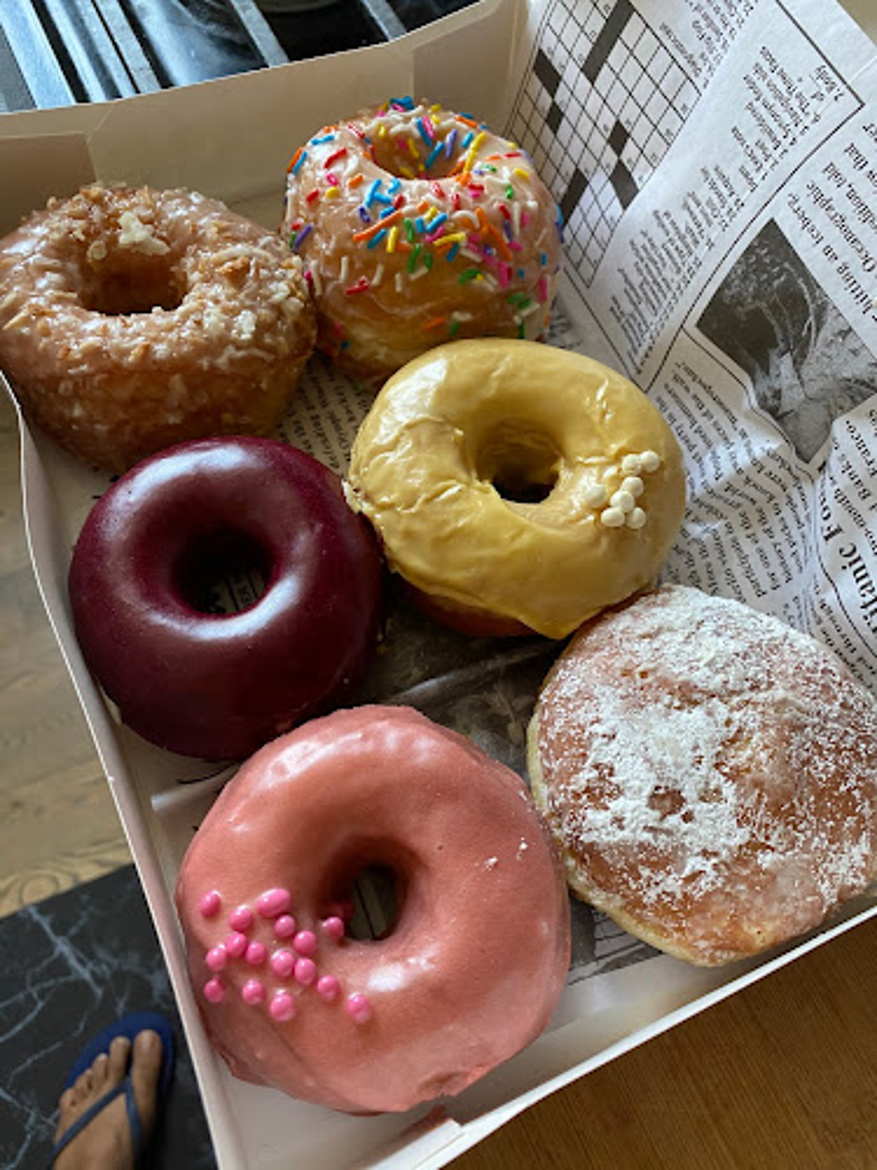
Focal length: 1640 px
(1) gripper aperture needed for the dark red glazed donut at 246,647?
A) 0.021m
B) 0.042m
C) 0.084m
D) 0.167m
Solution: C
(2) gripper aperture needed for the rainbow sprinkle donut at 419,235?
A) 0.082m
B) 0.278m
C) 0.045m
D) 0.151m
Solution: A
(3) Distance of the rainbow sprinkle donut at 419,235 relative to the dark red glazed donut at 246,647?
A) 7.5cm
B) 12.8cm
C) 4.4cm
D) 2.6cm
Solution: B
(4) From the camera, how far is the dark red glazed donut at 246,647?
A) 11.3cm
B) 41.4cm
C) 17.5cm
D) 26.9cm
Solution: B
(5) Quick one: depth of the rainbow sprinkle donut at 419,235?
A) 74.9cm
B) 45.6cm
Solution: B
